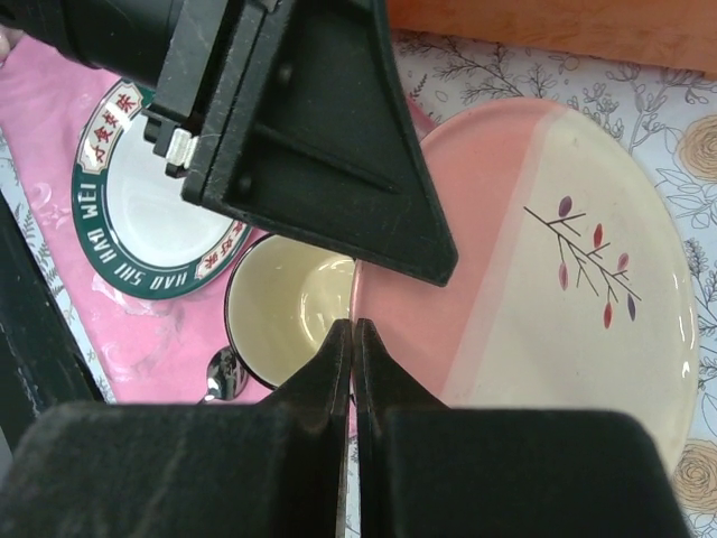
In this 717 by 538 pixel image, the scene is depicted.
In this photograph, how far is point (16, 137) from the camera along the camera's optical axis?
43.2cm

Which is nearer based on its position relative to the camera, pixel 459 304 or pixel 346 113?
pixel 346 113

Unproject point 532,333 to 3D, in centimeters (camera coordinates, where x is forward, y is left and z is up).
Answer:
(18.0, -7.1, -2.4)

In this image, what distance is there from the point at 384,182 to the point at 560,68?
0.709 feet

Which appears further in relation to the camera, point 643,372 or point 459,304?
point 643,372

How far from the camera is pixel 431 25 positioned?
0.886 ft

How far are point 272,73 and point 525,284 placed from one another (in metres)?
0.122

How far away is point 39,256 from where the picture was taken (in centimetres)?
42.8

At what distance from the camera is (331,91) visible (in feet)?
0.392

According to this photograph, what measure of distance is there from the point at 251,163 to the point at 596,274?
0.496ft

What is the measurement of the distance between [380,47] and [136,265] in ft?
1.059

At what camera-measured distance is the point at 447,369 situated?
6.53 inches

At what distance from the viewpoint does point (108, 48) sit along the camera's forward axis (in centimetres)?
12.5

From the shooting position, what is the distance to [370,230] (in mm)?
134

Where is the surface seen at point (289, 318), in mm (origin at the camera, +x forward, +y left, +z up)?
(302, 48, -31)

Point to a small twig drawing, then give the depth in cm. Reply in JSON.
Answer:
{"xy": [579, 248], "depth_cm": 18.4}

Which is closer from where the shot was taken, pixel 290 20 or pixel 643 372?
pixel 290 20

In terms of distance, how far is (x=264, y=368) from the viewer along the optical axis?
238 mm

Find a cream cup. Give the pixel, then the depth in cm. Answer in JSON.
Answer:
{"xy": [291, 308], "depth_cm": 30.7}
